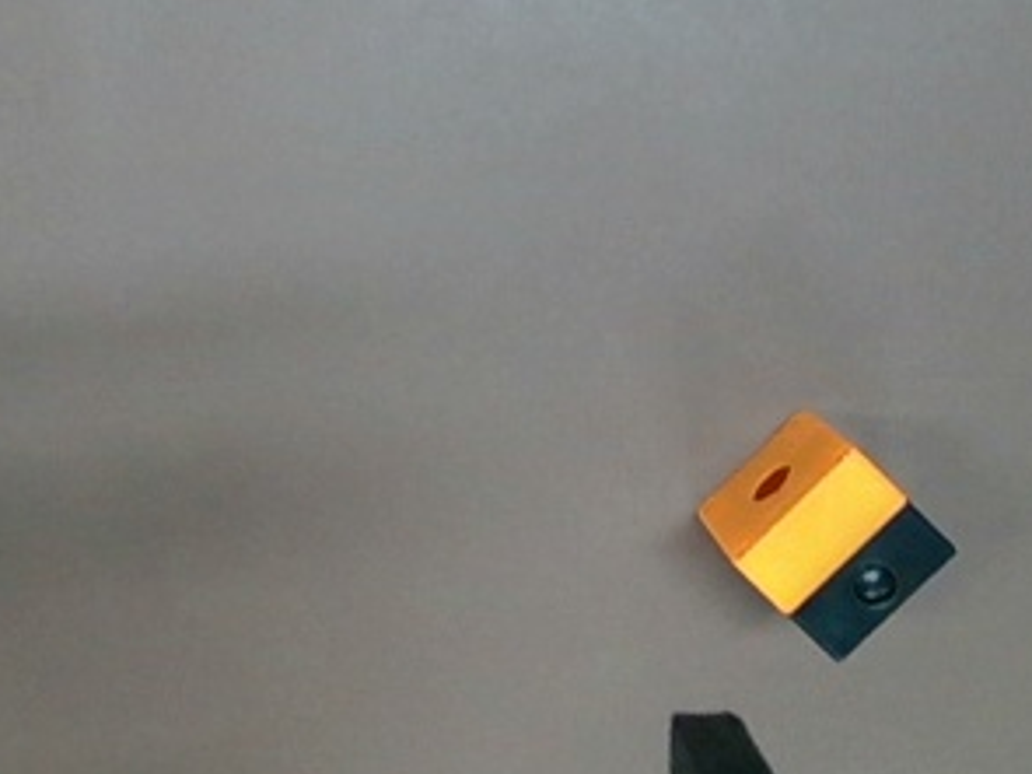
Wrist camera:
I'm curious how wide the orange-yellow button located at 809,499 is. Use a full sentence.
The orange-yellow button located at 809,499 is approximately 7.0 centimetres in width.
